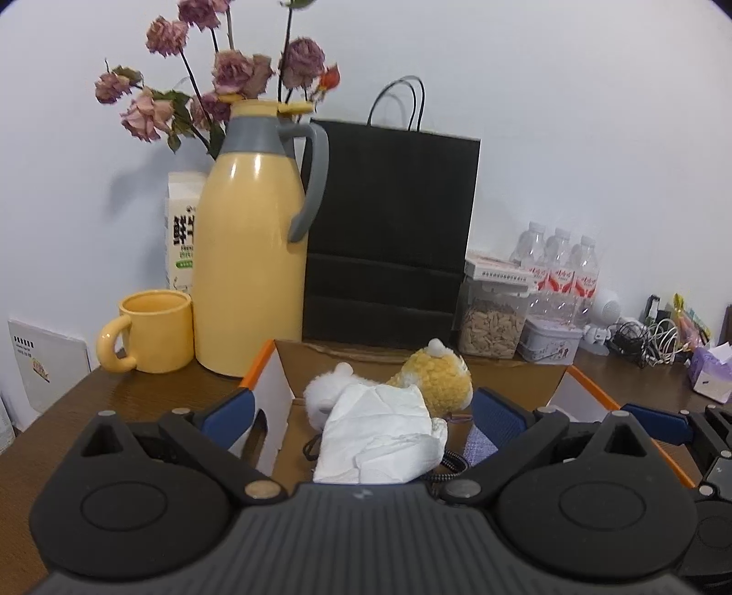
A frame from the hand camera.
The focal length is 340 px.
**Guess how far the open cardboard box at [526, 380] is from the lens.**
Around 338 mm.

**Estimate how far from the lens the crumpled white tissue at [380, 440] is.**
Looks like 188 mm.

**Next: the brown tabletop at [137, 394] or the spot at [625, 303], which is closer to the camera?**
The closer one is the brown tabletop at [137, 394].

**What is the distance between the camera and the spot at [130, 258]?**
591 mm or so.

**Does the camera see the spot at [471, 164] at a greater distance than the spot at [135, 532]?**
Yes.

**What's the camera depth reading for the spot at [200, 224]?**
Maybe 334 mm.

**Depth of the spot at [212, 120] from the viewer?**
About 415 mm.

